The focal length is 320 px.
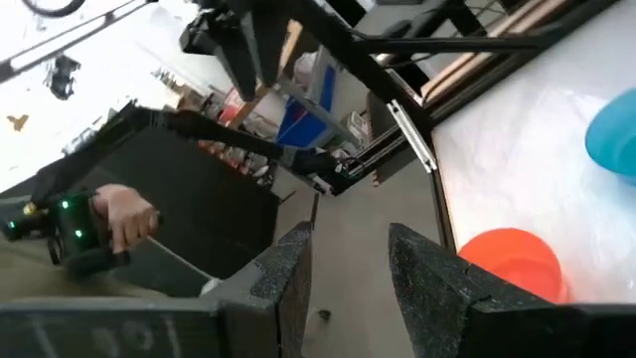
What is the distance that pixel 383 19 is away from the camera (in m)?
1.164

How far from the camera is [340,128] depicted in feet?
9.348

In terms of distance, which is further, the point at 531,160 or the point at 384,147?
the point at 384,147

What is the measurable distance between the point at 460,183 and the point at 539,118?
14.7cm

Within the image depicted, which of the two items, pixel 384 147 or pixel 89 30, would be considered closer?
pixel 384 147

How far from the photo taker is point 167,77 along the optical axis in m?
3.813

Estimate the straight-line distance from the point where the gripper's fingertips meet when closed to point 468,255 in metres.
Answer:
0.331

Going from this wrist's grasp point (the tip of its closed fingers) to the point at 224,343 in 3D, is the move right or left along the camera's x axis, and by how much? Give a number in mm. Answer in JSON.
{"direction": "left", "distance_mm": 21}

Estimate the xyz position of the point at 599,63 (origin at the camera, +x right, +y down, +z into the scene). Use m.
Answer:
(0.387, -0.168, 0.444)

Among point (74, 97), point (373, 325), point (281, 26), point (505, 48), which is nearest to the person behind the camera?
point (281, 26)

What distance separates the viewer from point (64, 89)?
3.284 metres

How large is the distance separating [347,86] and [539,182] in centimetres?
299.4

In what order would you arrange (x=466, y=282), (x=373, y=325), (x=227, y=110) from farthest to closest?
(x=227, y=110), (x=373, y=325), (x=466, y=282)

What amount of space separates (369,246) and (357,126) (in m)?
1.334

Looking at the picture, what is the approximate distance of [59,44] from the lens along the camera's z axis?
10.785 feet

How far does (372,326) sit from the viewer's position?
165.3 centimetres

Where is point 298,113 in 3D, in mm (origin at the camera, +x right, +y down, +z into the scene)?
(-249, -706, 3294)

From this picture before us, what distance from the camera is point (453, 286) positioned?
64mm

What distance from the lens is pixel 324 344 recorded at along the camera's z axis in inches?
74.21

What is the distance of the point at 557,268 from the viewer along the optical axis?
315mm

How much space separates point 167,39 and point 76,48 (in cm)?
92.7

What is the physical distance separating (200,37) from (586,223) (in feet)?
1.458

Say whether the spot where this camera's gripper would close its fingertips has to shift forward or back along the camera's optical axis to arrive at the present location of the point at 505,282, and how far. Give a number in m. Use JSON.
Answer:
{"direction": "back", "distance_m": 0.044}

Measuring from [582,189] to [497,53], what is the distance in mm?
308

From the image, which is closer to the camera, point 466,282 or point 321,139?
point 466,282

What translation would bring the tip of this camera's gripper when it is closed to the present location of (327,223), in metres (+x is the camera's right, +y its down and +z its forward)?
(0.027, 0.314, 2.535)

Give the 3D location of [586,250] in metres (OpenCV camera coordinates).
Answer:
(0.278, 0.071, 0.334)
